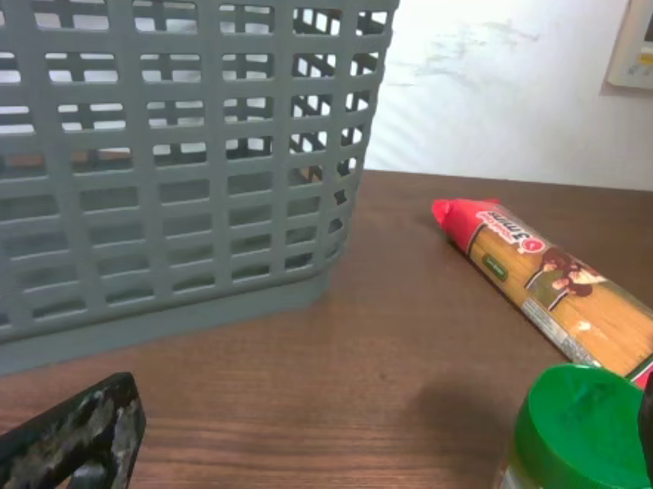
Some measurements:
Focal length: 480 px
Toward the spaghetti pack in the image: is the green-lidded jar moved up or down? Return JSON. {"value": "up"}
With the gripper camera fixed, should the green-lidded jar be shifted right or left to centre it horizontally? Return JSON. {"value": "left"}
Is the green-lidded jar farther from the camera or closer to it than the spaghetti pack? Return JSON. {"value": "closer"}
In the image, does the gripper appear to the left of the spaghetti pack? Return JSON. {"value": true}
